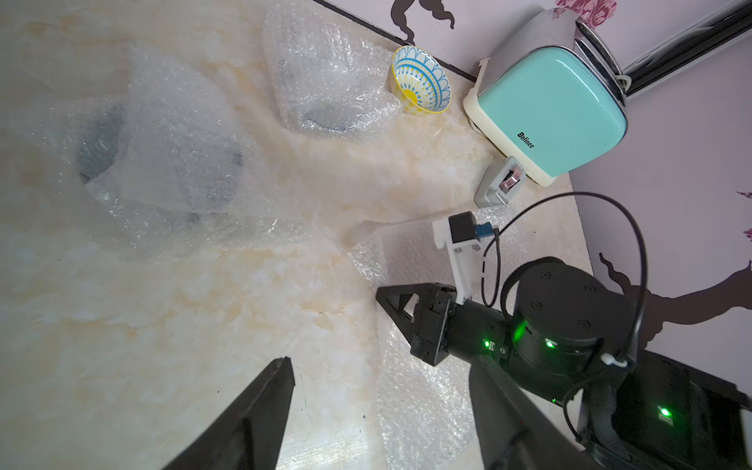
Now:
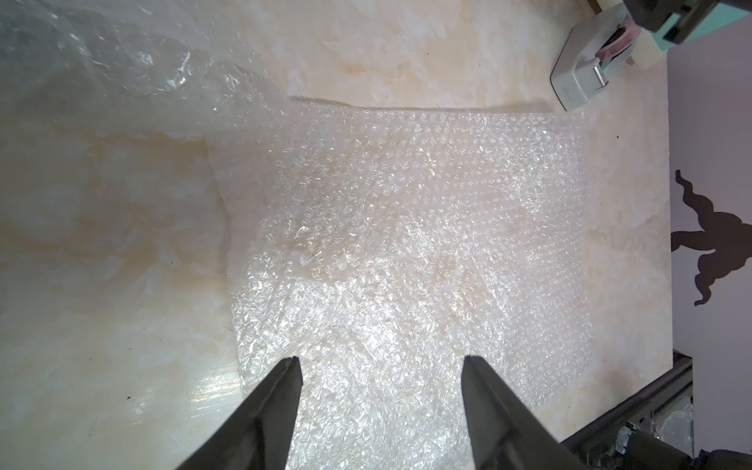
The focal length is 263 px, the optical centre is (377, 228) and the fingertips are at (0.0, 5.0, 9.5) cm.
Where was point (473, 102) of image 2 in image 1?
[420, 218]
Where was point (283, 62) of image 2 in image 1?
[310, 207]
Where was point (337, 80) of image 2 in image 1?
[338, 214]
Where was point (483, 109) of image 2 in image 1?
[427, 221]
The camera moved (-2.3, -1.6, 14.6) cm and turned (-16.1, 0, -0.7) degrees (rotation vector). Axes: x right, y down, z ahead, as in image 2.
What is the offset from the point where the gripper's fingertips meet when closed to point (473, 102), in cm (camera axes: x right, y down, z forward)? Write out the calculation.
Match in image 1: (420, 218)
Lens distortion: small
With the camera's turn undone = (420, 218) rotated by (16.1, 0, 0.7) degrees = (423, 142)
Shift in x = 423 − 473 = -50 px
Pixels from centre = 423 − 377 = 46 px
Depth = (focal length × move right − pixels from centre × move ahead) ÷ shift = (263 × (-2.3) − 46 × 14.6) ÷ (-50) = (-604.9 − 671.6) ÷ (-50) = -1276.5 ÷ (-50) = 25.5 cm
Right of the camera ≈ 9.4 cm
Down from the camera ≈ -11.4 cm
Offset = (right, down, depth) − fingertips = (9.4, -11.4, 25.5) − (0.0, 5.0, 9.5) = (9.4, -16.4, 16.0) cm
Between the fingers? no
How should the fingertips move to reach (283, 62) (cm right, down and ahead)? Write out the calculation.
Match in image 1: (310, 207)
Lens distortion: small, but non-square pixels can throw off triangulation
Estimated depth ≈ 17.6 cm
Right of the camera ≈ -6.3 cm
Down from the camera ≈ -10.4 cm
Offset = (right, down, depth) − fingertips = (-6.3, -10.4, 17.6) − (0.0, 5.0, 9.5) = (-6.3, -15.4, 8.1) cm
Between the fingers? no
